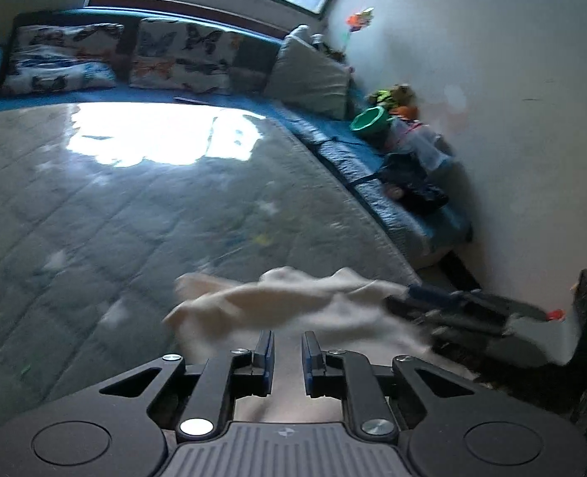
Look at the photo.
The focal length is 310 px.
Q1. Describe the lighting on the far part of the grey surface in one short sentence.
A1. A bright, overexposed patch of light glares off the far part of the surface.

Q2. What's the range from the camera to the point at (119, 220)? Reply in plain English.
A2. In camera coordinates, the point at (119, 220) has a depth of 25 centimetres.

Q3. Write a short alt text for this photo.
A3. Robot gripper above crumpled cloth on a grey surface

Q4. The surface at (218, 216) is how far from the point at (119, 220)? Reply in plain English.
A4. Taking depth into account, the point at (119, 220) and the surface at (218, 216) are 10 centimetres apart.

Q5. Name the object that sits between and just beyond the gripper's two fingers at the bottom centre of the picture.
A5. A crumpled cream cloth

